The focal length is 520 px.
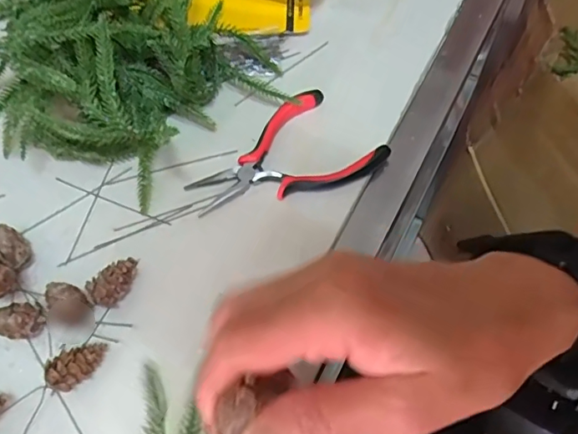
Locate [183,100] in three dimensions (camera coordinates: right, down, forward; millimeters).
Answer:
(-80, -88, 393)

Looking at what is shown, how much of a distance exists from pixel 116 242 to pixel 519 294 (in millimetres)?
266

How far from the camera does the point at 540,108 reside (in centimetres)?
81.0

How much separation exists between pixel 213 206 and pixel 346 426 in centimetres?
22.4

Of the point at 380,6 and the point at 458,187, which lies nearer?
the point at 380,6

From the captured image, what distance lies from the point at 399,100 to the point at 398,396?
13.47 inches

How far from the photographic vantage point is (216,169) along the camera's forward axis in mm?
387

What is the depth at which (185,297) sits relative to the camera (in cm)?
35.4

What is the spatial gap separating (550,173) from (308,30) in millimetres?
525

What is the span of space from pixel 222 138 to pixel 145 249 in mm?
106

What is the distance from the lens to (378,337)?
0.18m

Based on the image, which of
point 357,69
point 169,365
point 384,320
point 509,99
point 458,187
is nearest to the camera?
point 384,320

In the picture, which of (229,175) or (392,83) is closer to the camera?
(229,175)

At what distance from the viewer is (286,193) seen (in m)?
0.37

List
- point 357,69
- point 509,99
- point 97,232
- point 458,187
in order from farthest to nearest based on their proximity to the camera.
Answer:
point 458,187 > point 509,99 > point 357,69 > point 97,232

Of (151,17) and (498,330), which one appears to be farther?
(151,17)

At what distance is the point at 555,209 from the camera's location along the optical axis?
780 mm

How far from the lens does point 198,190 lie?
1.247 feet

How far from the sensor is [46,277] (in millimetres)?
355

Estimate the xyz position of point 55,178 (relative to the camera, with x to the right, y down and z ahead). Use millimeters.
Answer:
(-176, -29, 393)

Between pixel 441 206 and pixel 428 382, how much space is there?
3.078ft

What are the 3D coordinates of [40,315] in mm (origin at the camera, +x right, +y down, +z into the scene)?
(-157, 62, 330)

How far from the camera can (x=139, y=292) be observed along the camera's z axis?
351mm
